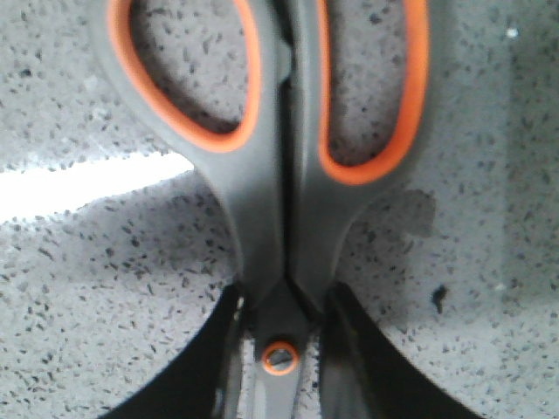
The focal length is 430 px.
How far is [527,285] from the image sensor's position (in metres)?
0.130

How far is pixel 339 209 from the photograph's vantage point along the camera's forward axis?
0.110m

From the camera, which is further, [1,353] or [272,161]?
[1,353]

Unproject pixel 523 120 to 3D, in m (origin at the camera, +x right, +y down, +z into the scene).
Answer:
(0.064, -0.021, 0.115)

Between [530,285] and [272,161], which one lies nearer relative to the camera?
[272,161]

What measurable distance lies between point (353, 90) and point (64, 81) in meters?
0.072

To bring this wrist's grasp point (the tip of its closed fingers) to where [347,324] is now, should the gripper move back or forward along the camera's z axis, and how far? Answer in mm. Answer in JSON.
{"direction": "back", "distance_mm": 25}

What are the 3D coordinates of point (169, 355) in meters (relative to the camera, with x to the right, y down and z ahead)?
(-0.035, 0.048, 0.132)

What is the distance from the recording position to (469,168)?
118 millimetres

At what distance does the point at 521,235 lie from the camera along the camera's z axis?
0.125 m

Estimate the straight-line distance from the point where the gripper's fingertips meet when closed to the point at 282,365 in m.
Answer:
0.016

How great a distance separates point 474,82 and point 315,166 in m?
0.047

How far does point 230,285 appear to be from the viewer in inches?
4.54

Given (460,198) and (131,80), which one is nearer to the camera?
(131,80)

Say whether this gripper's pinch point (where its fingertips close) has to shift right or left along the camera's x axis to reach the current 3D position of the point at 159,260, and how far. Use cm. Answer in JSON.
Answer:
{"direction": "left", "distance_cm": 3.6}

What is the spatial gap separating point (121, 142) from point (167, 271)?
1.52 inches

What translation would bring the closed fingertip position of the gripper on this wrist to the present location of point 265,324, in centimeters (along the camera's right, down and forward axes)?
(-0.5, 0.2, 0.1)

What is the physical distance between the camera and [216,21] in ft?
0.339

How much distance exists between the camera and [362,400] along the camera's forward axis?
0.069m

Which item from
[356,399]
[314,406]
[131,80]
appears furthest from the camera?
[314,406]

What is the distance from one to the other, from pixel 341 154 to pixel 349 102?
0.045 feet

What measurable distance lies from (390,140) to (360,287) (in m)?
0.045

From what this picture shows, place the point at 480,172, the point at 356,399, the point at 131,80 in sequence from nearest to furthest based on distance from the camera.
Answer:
the point at 356,399
the point at 131,80
the point at 480,172

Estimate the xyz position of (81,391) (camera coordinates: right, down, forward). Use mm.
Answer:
(-63, 60, 135)

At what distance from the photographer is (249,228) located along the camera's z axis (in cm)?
11.0

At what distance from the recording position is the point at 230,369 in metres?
0.083

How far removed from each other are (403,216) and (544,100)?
0.155ft
